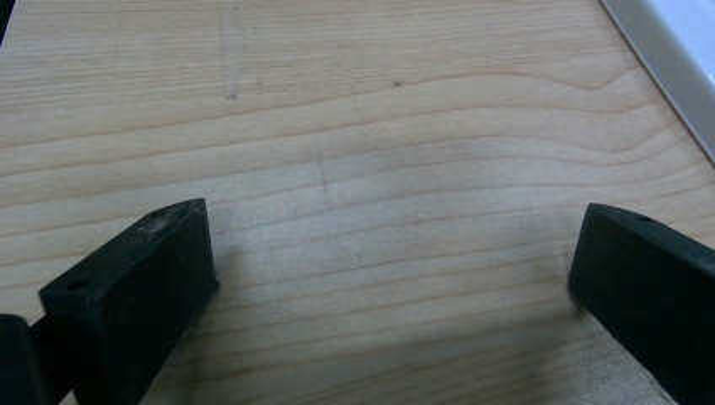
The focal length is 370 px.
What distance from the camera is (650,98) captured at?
0.399 feet

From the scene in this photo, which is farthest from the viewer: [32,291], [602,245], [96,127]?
[96,127]

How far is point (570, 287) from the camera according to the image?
9.4cm

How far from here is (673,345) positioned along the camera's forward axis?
0.061m

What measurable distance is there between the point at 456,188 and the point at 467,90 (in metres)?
0.038

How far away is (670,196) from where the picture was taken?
0.350ft

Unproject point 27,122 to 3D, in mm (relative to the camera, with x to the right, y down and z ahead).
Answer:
(-106, -26, 117)

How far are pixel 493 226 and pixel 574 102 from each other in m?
0.056

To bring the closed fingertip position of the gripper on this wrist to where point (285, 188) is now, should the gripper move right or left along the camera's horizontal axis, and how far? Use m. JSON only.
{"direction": "left", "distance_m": 0.031}

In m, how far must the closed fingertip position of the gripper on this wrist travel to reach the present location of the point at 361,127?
0.033

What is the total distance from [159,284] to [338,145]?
0.213ft

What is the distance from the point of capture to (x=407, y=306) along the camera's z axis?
9.4 cm

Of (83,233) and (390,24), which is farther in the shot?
(390,24)

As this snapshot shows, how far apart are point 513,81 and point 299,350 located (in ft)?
0.356

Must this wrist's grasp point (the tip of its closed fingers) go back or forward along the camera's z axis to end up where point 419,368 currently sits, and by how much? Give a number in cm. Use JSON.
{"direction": "back", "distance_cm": 2.6}

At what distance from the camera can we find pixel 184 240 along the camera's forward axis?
0.073m

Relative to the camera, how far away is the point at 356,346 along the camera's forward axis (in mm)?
90

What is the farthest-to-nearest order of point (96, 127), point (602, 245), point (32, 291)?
point (96, 127) → point (32, 291) → point (602, 245)

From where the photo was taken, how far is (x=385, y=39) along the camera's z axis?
0.132 meters

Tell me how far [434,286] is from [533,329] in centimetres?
2.7

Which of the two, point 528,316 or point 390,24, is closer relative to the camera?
point 528,316

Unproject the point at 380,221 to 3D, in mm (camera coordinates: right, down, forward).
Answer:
(6, 5, 103)

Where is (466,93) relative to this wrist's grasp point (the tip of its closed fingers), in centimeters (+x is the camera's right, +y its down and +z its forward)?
(2.7, -4.4, 0.9)

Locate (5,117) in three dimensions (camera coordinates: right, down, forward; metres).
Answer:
(-0.114, -0.028, 0.118)

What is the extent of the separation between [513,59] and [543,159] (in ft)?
0.135

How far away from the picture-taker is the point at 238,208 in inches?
4.12

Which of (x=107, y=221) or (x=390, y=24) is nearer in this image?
(x=107, y=221)
